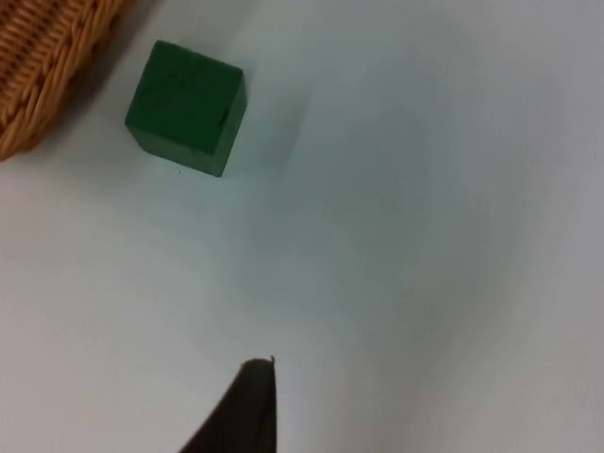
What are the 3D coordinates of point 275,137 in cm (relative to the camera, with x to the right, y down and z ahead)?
(-1.5, -6.4, 34.9)

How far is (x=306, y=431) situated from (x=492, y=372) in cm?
11.2

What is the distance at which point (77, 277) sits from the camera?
330mm

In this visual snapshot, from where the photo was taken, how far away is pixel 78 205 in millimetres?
337

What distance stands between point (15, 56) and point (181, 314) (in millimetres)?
178

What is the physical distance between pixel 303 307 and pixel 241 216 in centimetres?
6.5

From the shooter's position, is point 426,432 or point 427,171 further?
point 427,171

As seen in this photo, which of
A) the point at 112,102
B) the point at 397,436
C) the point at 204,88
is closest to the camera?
the point at 204,88

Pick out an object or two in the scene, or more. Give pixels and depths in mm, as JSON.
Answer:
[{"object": "green cube", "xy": [186, 106], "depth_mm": 299}]

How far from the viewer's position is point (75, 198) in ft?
1.107

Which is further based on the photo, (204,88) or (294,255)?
(294,255)

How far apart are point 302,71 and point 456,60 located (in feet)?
0.318

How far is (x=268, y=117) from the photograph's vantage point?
351 millimetres

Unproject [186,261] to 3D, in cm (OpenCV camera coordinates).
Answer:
(-6.6, 1.1, 33.5)

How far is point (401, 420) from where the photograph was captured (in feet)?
1.072

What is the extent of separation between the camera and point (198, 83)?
30.1 cm

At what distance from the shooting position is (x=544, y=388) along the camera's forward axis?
1.095 feet

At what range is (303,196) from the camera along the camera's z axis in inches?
13.56
